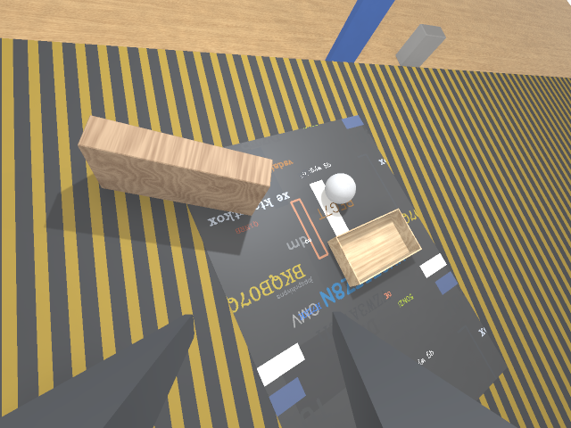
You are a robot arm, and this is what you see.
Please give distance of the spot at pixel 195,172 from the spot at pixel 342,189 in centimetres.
19.3 centimetres
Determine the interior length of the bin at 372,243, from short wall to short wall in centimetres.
11.6 centimetres
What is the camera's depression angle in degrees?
62 deg
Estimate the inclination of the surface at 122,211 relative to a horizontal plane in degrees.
0 deg
